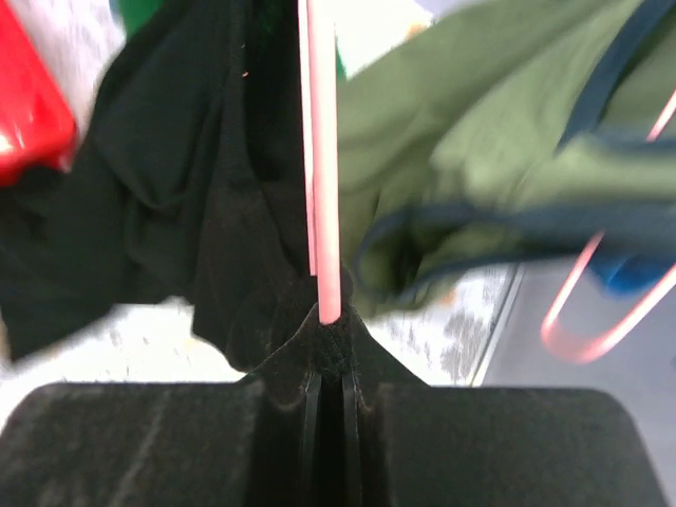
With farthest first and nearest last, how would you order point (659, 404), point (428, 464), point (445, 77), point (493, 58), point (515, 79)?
point (445, 77) > point (493, 58) > point (659, 404) > point (515, 79) > point (428, 464)

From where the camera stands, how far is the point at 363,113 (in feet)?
1.463

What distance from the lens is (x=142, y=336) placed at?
43.5 cm

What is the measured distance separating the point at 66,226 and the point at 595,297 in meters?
0.530

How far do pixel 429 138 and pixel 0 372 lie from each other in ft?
1.602

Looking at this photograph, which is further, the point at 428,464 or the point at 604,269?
the point at 604,269

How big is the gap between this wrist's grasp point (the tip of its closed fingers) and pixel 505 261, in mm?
133

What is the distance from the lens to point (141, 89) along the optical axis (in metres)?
0.274

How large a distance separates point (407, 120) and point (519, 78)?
171mm

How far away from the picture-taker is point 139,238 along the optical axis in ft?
1.126

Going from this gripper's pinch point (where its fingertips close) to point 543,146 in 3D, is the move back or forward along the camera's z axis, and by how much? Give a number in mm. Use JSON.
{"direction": "forward", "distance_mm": 109}

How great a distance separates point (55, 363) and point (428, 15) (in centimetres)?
63.5

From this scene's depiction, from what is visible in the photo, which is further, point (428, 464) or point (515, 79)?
point (515, 79)

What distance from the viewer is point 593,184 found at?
0.552 feet

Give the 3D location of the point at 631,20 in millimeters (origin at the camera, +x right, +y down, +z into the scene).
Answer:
(178, -145, 250)

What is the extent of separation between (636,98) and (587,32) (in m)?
0.060

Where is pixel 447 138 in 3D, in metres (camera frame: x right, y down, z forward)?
(0.076, -0.083, 0.288)

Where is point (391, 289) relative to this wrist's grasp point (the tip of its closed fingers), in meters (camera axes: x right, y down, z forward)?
(0.051, 0.011, 0.244)

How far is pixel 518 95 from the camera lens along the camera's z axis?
0.279m

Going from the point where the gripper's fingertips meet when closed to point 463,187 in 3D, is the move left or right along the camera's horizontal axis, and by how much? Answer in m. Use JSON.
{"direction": "right", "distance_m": 0.075}

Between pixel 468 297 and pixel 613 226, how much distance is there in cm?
38.4

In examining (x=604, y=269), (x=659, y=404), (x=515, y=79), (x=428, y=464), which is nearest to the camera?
(x=428, y=464)

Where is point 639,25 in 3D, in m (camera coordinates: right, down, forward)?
(0.181, -0.140, 0.248)

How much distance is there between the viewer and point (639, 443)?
0.105ft

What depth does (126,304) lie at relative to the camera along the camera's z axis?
0.431 m

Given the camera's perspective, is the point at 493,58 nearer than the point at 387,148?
Yes

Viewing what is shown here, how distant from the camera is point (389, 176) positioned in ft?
1.479
